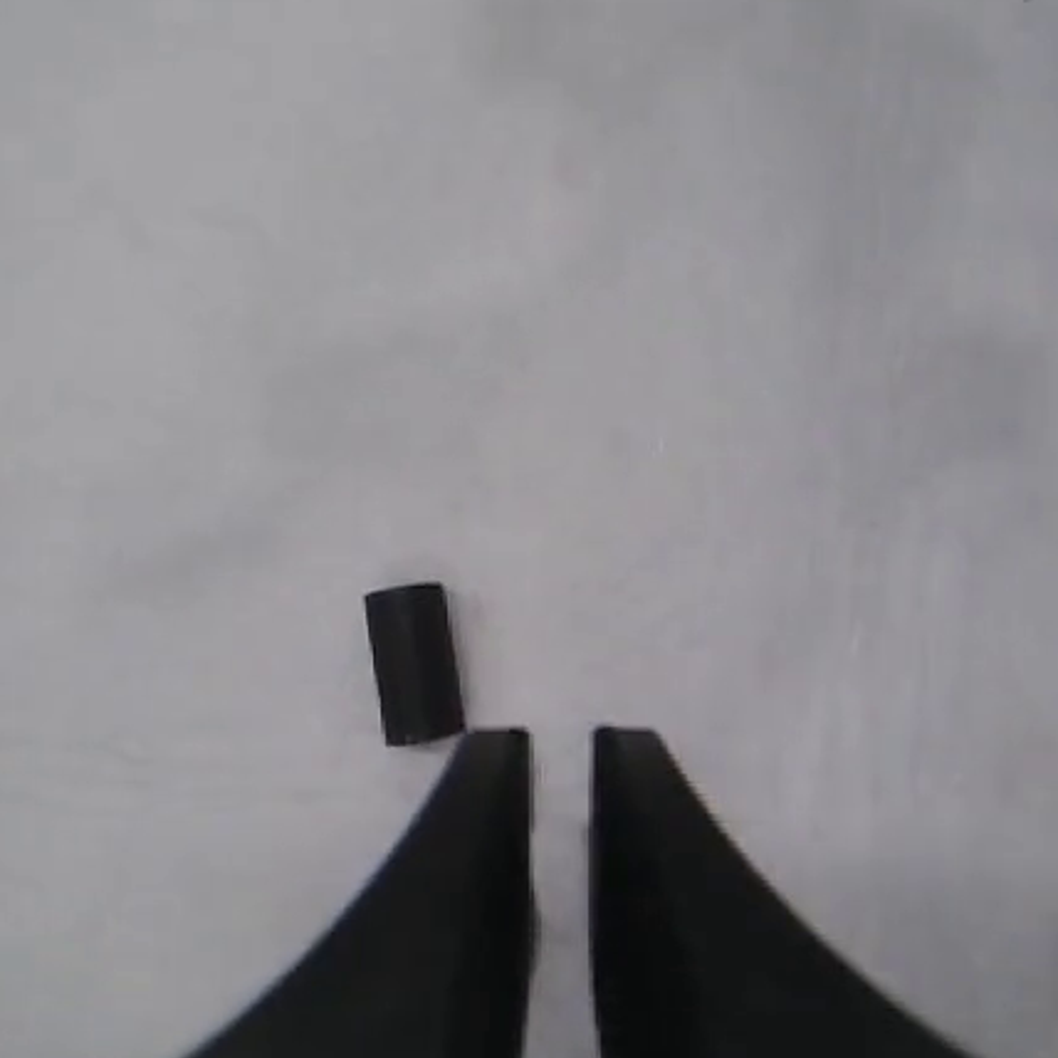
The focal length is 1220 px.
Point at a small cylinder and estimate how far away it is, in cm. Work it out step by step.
Location: (409, 616)
Endpoints: (402, 586), (427, 739)
Size in the image = √((427 - 402)² + (739 - 586)²) = 155 px
Real size ≈ 3.4 cm
Distance from the camera = focal length · real size / size in the image = 1220 · 3.4 / 155 = 26.8 cm
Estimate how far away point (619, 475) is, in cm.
28.8
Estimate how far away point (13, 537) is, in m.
0.277
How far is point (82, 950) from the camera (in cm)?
26.6
